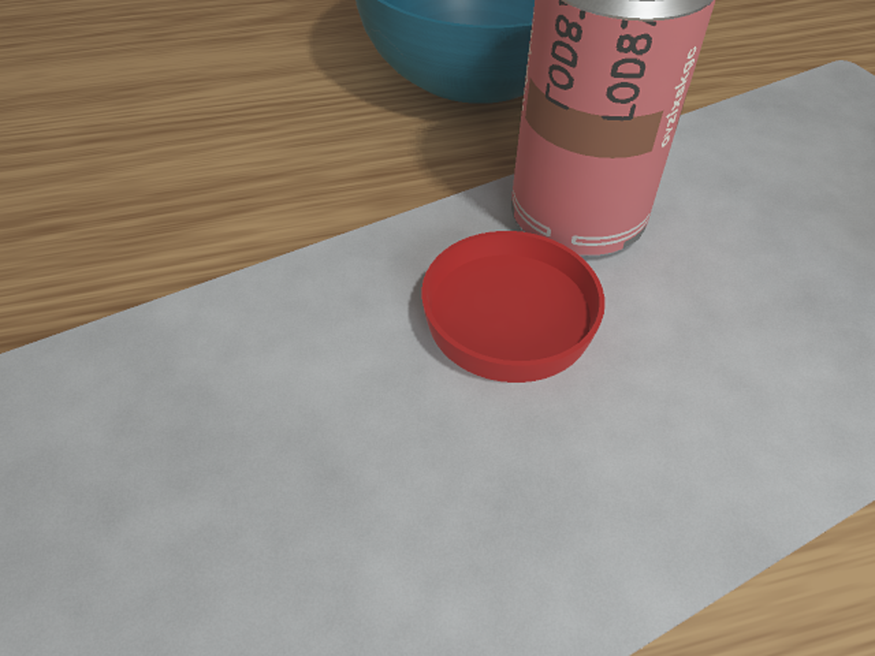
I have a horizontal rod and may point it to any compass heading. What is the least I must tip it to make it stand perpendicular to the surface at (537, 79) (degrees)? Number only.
0

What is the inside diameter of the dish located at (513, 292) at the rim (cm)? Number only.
7.2

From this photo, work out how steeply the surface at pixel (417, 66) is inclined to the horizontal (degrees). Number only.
70

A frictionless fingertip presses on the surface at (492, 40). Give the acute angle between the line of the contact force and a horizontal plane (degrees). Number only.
1

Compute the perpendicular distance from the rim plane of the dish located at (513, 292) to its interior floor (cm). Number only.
1.1

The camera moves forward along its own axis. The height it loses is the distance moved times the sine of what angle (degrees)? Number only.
50

